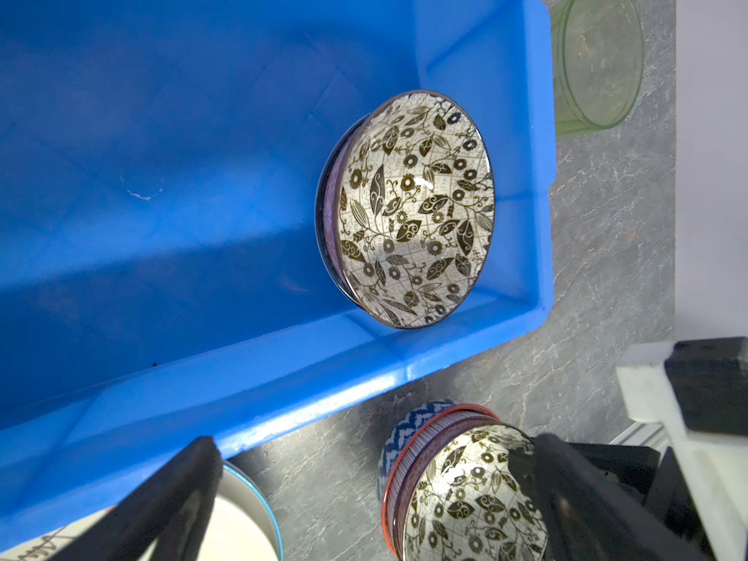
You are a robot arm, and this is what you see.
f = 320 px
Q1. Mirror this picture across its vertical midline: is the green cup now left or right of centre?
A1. Left.

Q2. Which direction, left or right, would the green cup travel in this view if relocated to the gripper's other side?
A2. Left.

